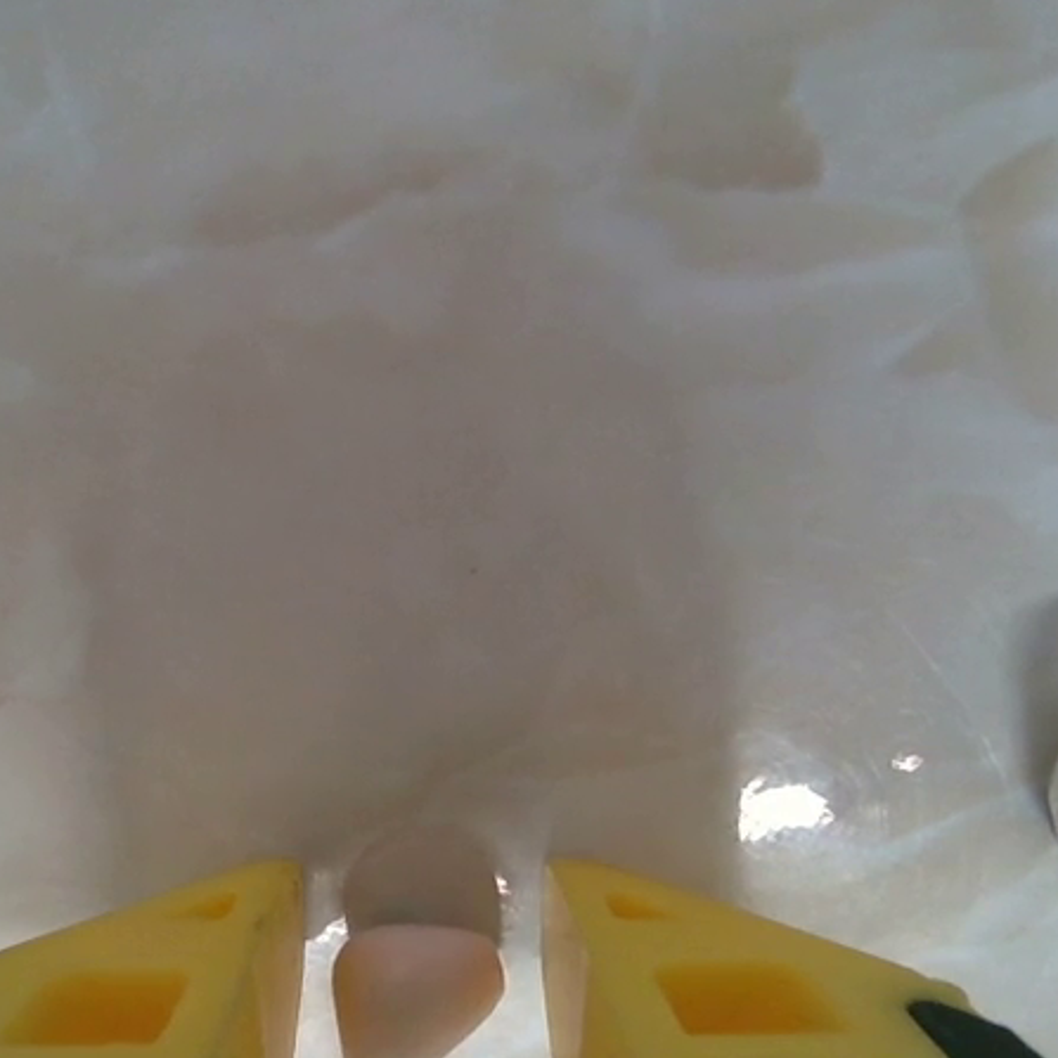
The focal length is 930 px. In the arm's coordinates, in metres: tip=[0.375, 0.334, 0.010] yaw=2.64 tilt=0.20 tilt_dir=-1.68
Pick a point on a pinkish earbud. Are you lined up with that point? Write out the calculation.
Pinkish earbud: at (417, 976)
Spot straight below the gripper: (423, 903)
Error right in the picture ~ 0.000 m
Error up in the picture ~ -0.002 m
Picture right, in the arm's axes = (cos(yaw), sin(yaw)) = (cos(2.64), sin(2.64)) = (-0.877, 0.481)
Picture up, in the arm's axes = (-sin(yaw), cos(yaw)) = (-0.481, -0.877)
Move = error right * picture right + error up * picture up = 0.000 * (-0.877, 0.481) + (-0.002) * (-0.481, -0.877) = (0.001, 0.002) m
New position = tip + move = (0.375, 0.334) + (0.001, 0.002) = (0.376, 0.336) m
Distance to move = sqrt(0.001**2 + 0.002**2) = 0.002 m
Lined up (within 0.02 m)? 0.002 < 0.02, so yes
